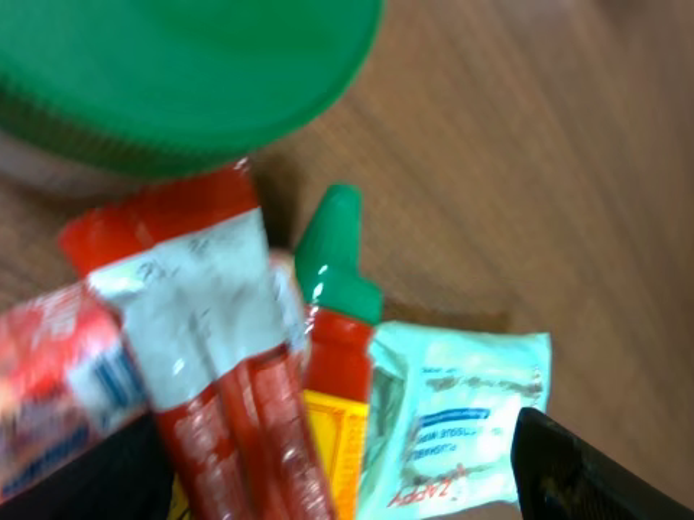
### Need depth of the surface at (3, 280) from the camera. Use inches. Answer in JSON.
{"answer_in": 4.5}

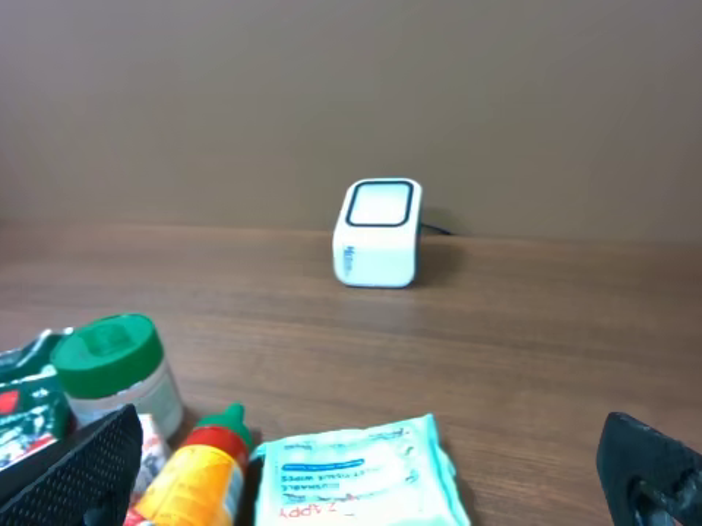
### Need depth of the surface at (31, 190) from the camera. Use inches. Answer in JSON.
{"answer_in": 33.5}

